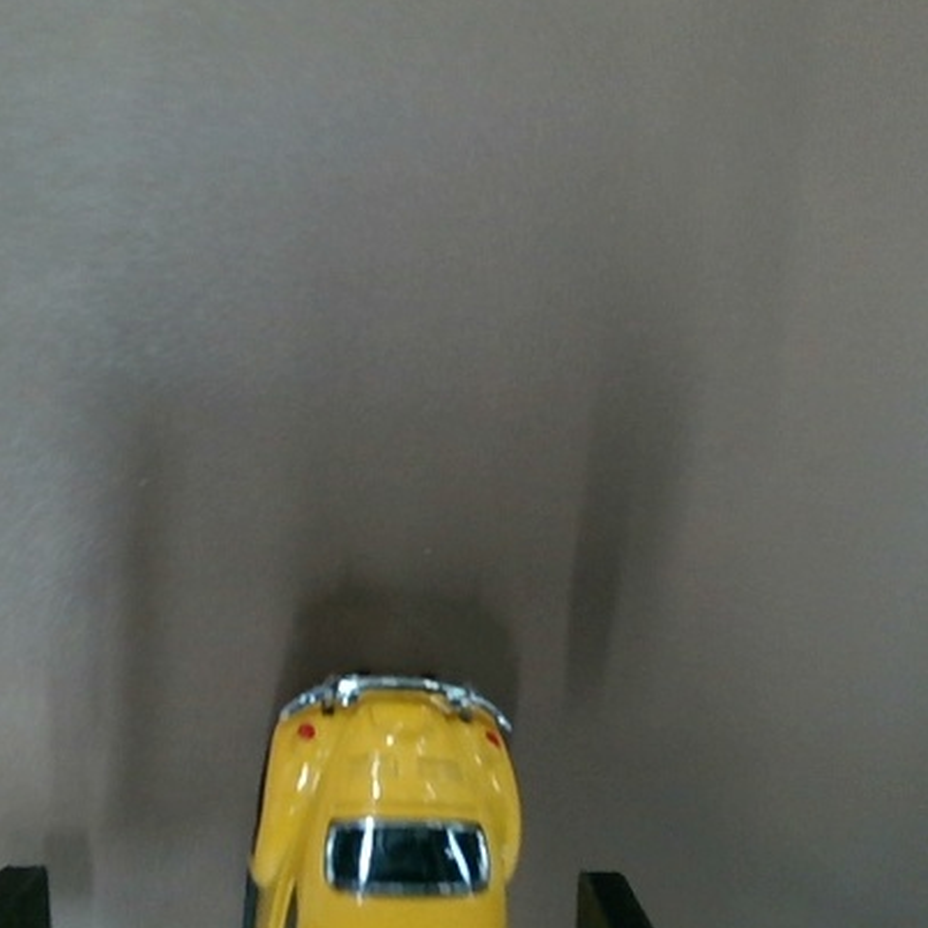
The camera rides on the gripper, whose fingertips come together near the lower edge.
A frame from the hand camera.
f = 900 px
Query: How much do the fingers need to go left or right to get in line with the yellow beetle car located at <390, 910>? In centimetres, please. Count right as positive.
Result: 1.3
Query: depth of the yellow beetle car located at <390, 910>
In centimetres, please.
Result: 12.4
